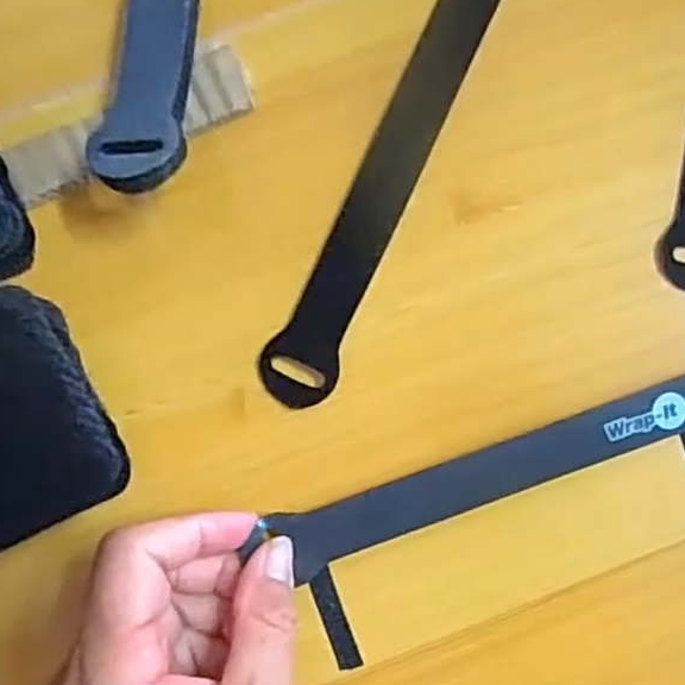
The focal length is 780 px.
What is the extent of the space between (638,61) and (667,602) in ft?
0.650

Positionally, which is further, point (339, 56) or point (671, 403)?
point (339, 56)

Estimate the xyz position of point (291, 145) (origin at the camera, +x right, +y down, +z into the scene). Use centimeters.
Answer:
(-1.5, -6.6, 29.3)

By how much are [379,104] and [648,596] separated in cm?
20.4

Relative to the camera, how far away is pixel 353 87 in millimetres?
293

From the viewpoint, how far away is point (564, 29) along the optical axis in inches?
11.17

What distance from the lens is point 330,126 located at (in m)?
0.292

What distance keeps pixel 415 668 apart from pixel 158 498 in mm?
109

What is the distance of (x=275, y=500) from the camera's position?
27.5 centimetres

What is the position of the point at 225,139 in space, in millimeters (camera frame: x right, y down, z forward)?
(-37, -67, 296)

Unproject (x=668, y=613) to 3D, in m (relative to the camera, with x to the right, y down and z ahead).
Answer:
(0.122, 0.101, 0.266)

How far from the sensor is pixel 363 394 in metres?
0.278

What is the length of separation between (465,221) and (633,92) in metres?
0.077

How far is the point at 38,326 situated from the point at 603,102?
0.671 ft

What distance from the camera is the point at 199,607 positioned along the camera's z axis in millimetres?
268

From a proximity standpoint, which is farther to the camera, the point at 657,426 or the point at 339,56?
the point at 339,56

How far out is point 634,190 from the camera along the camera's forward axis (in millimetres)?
278

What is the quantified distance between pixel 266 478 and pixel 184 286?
2.93 inches

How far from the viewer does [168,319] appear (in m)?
0.296

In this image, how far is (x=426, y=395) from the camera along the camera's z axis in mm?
273
